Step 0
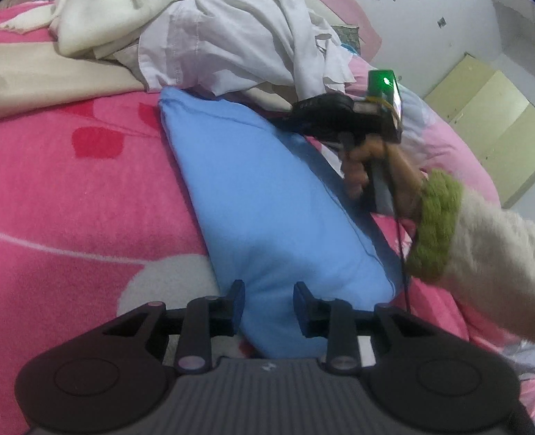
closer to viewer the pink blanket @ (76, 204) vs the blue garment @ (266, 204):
pink blanket
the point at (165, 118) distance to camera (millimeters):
221
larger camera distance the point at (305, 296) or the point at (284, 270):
point at (284, 270)
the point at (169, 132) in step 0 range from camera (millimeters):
214
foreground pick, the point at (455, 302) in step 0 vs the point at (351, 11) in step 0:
point at (455, 302) in step 0
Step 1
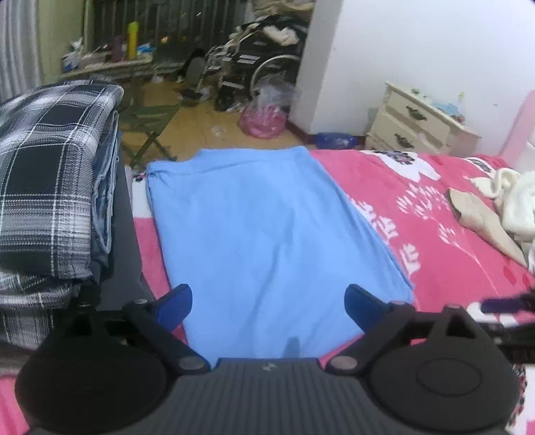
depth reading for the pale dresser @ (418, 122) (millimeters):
1163
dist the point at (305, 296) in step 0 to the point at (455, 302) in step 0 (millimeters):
458
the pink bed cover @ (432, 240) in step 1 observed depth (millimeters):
346
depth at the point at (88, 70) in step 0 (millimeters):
199
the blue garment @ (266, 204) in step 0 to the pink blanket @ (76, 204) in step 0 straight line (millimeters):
144
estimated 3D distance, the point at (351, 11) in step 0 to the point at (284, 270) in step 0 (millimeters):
1431
